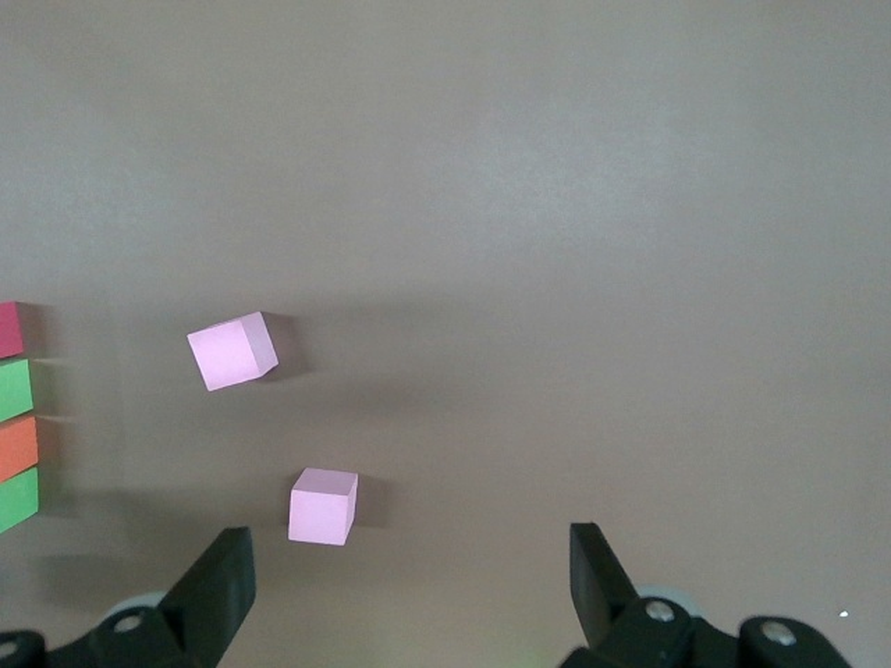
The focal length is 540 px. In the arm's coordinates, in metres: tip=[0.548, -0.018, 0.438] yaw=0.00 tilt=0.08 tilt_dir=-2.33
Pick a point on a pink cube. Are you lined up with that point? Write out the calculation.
Pink cube: pixel (323, 494)
Going straight down, the gripper lands at: (456, 321)
Gap right in the picture ≈ -0.143 m
Gap up in the picture ≈ -0.179 m
Picture right, in the arm's axes = (cos(yaw), sin(yaw)) = (cos(0.00), sin(0.00)) = (1.000, 0.000)
Picture up, in the arm's axes = (-sin(yaw), cos(yaw)) = (0.000, 1.000)
Move = gap right × picture right + gap up × picture up = -0.143 × (1.000, 0.000) + (-0.179) × (0.000, 1.000) = (-0.143, -0.179) m
New position = tip + move = (0.548, -0.018) + (-0.143, -0.179) = (0.405, -0.197) m
Distance to move = √((-0.143)² + (-0.179)²) = 0.229 m
Lined up (within 0.02 m)? 0.229 ≥ 0.02, so no
